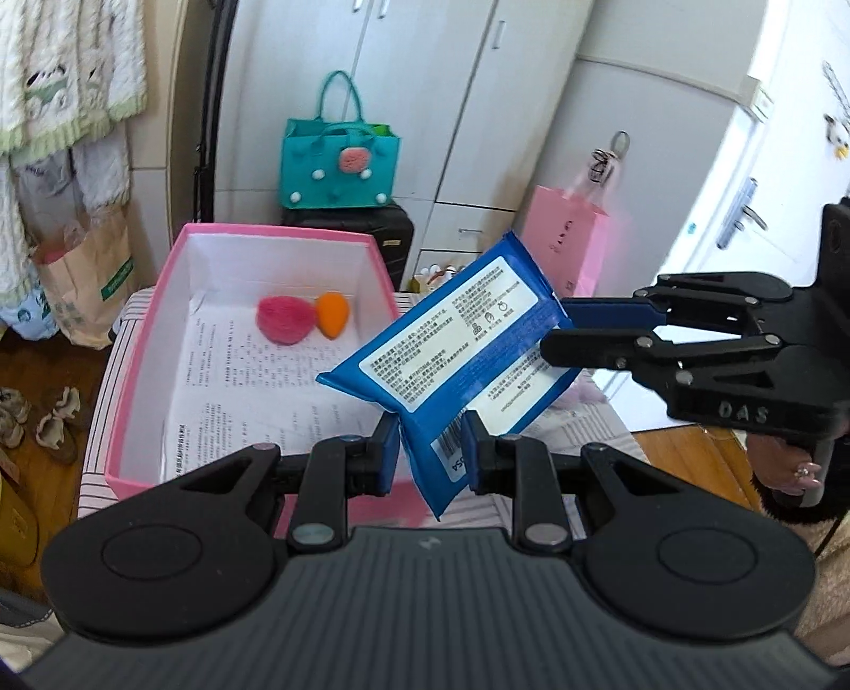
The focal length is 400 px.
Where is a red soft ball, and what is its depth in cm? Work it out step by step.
Pixel: (285, 319)
Edges: (283, 344), (289, 296)
Span in pixels = √((289 − 283)² + (344 − 296)²) = 48 px
Physical span ≈ 5.1 cm
Distance from the camera = focal length × physical span / span in pixels = 400 × 5.1 / 48 = 42.5 cm
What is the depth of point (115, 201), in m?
0.858
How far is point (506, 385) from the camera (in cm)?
17.7
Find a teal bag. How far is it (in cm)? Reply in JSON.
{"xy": [332, 164], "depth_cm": 88.6}
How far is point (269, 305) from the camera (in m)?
0.394
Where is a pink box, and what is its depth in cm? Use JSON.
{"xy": [240, 264], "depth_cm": 38.9}
